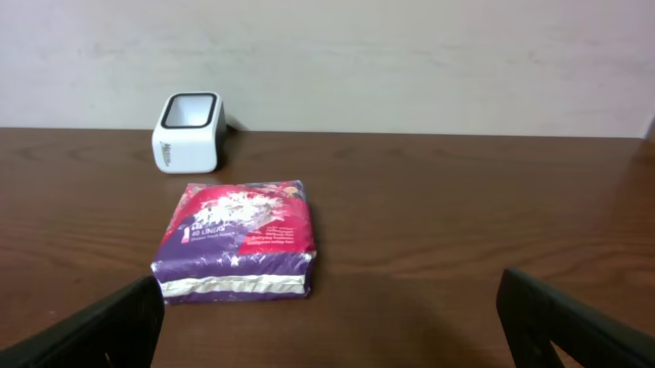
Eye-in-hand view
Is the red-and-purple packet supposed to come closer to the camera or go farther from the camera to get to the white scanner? farther
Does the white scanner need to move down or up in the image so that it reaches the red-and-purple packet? down
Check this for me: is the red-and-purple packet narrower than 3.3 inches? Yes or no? no
